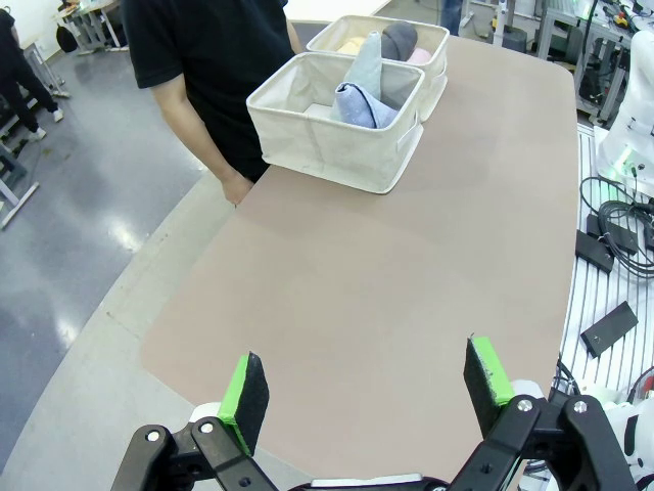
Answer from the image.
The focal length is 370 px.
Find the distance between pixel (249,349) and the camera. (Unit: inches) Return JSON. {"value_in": 20.4}
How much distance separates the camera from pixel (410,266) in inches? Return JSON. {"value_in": 22.2}
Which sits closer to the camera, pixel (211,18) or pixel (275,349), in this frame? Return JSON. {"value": "pixel (275,349)"}
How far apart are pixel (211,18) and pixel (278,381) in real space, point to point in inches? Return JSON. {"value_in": 27.2}
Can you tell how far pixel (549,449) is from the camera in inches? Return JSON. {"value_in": 3.2}
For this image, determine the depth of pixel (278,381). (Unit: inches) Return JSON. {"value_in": 19.2}
